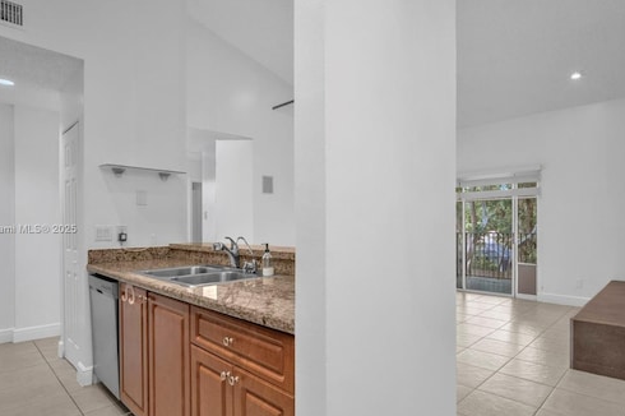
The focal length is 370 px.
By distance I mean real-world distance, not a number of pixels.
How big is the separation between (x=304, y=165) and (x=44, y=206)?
14.1 feet

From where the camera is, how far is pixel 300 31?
107cm

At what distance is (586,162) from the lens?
207 inches

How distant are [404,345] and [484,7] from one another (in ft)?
12.1

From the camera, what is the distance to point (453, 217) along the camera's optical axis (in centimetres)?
155

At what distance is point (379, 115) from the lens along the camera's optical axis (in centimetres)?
115

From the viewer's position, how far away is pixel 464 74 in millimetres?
4893

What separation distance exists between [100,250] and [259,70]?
3.66 meters

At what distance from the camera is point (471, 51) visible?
4.42 m

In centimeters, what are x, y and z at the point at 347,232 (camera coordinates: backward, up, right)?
(-104, -7, 10)

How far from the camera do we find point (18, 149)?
4050 mm

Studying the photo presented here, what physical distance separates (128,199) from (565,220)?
19.3 ft

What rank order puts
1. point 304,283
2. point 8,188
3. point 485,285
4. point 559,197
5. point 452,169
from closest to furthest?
point 304,283
point 452,169
point 8,188
point 559,197
point 485,285

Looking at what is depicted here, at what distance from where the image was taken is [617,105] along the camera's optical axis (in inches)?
198

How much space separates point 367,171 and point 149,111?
9.47 ft

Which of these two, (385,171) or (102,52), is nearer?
(385,171)

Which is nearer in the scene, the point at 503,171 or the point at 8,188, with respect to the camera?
the point at 8,188

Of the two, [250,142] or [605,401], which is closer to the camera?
[605,401]

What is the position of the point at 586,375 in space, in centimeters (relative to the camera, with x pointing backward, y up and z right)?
(-290, -139, 226)

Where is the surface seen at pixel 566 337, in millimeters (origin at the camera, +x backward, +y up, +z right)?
(-3845, -1412, 2773)

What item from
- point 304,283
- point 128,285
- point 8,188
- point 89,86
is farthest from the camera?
point 8,188

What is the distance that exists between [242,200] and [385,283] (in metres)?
4.61

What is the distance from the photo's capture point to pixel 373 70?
1135mm
